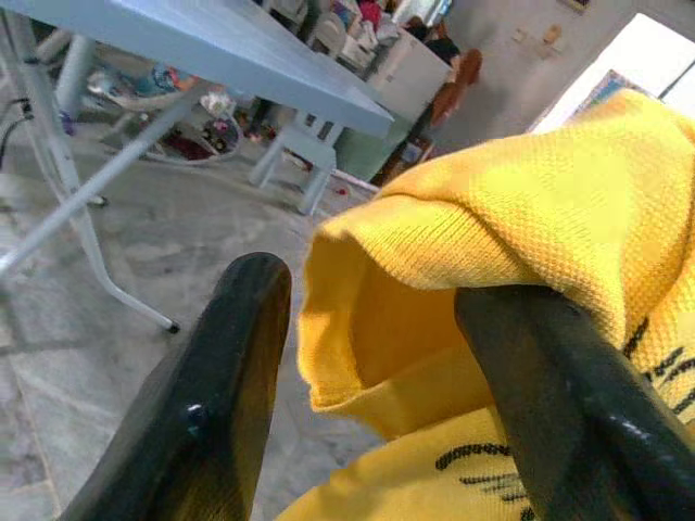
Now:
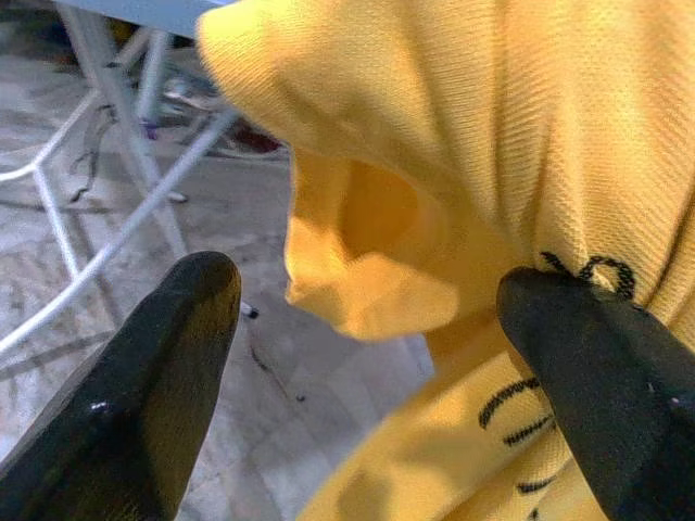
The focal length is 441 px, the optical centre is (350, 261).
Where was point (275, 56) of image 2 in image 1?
moved
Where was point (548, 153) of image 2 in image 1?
moved
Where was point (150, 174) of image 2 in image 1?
[69, 177]
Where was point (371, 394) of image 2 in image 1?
[293, 412]
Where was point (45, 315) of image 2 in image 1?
out of view
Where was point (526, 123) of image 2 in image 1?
moved
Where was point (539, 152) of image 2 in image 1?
moved
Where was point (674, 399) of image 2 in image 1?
on the gripper
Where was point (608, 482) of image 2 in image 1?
on the gripper
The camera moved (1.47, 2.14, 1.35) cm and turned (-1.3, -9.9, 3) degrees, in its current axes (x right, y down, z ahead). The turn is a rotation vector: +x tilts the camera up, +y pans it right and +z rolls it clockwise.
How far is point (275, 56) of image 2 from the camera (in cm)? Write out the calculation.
In image 1: it moved, so can't triangulate
Depth by eye ≈ 8.2 cm
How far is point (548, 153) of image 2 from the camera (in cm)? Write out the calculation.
In image 1: it moved, so can't triangulate
Depth by eye ≈ 7.3 cm
